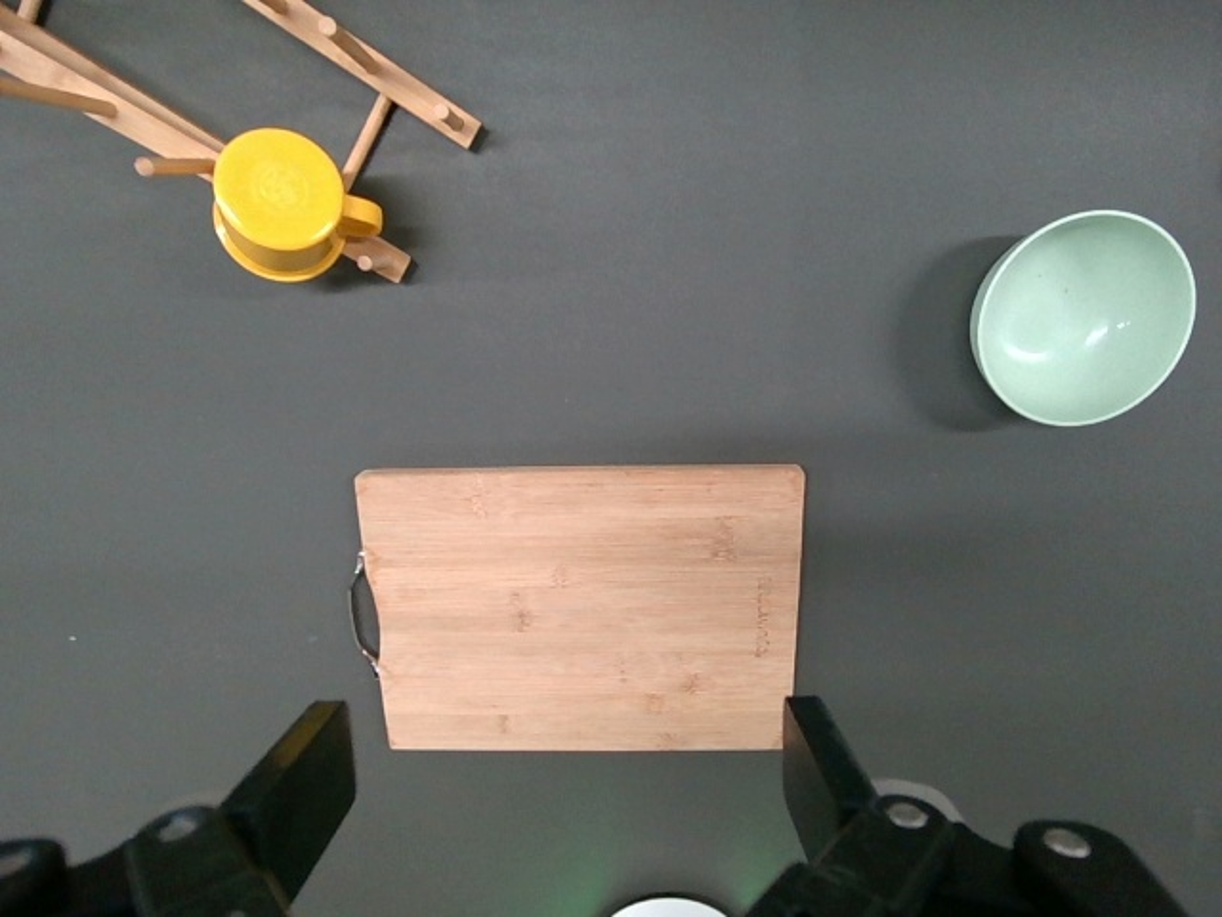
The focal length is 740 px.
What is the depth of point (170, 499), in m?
0.568
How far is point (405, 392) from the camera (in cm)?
54.1
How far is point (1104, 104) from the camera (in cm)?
47.8
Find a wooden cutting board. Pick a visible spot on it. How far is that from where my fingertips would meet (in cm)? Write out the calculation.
Where the fingertips would meet: pixel (570, 746), depth ~ 16.4 cm
Wooden cutting board: pixel (569, 610), depth ~ 57.4 cm
Forward = object depth - fingertip depth = 57.4 - 16.4 = 41.0 cm
Right of the fingertips ~ -2.6 cm
Down from the fingertips ~ 4.9 cm
Total distance = sqrt(forward**2 + right**2 + down**2) = sqrt(41.0**2 + (-2.6)**2 + 4.9**2) = 41.4 cm
